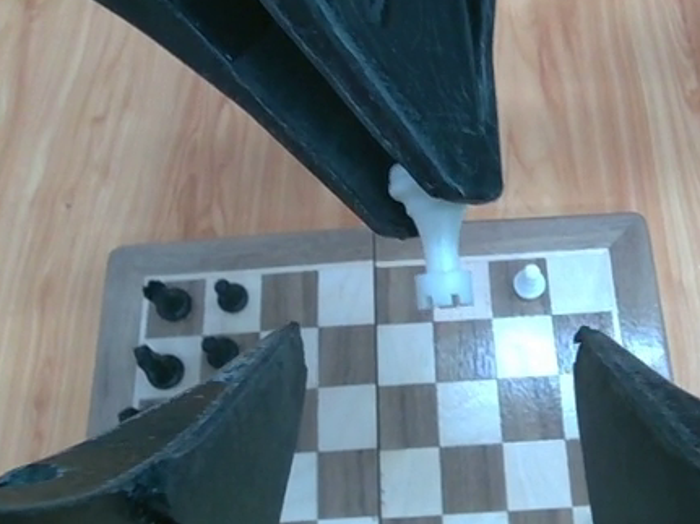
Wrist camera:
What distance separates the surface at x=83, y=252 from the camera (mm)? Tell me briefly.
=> The depth of the surface at x=83, y=252 is 428 millimeters.
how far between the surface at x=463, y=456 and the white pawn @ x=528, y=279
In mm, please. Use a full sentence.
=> A straight line from the surface at x=463, y=456 to the white pawn @ x=528, y=279 would be 93 millimeters long.
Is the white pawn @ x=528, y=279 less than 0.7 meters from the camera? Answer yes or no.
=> yes
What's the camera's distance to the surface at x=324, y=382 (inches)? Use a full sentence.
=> The surface at x=324, y=382 has a depth from the camera of 13.8 inches.
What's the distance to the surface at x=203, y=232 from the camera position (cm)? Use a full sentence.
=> The distance from the camera to the surface at x=203, y=232 is 42.0 centimeters.
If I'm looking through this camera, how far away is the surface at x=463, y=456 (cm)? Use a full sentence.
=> Relative to the camera, the surface at x=463, y=456 sits at a depth of 32.6 centimeters.
